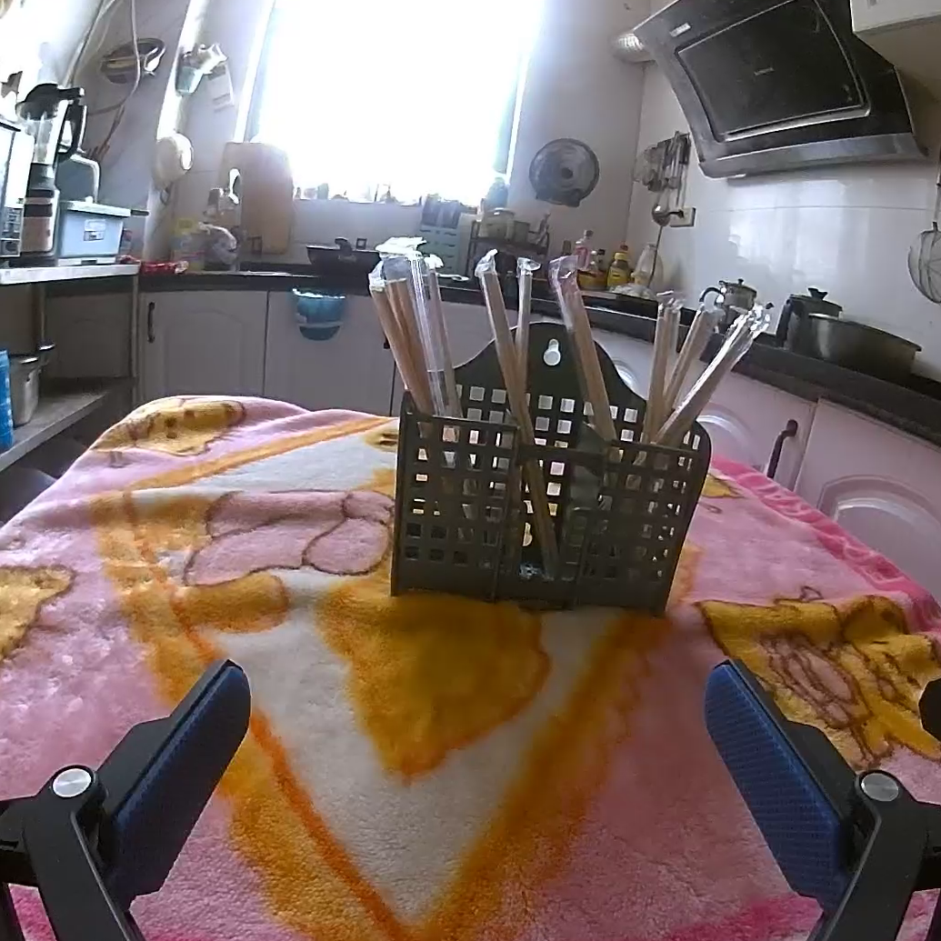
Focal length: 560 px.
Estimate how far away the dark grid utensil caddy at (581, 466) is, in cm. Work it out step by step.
Actual size ≈ 17.5 cm
Endpoints: (398, 454), (706, 475)
Apparent size = sqrt((706 - 398)^2 + (475 - 454)^2) = 309 px
Depth = focal length * actual size / apparent size = 560 * 17.5 / 309 = 31.7 cm
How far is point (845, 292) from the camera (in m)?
1.078
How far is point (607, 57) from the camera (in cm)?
181.5
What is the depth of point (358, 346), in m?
1.628
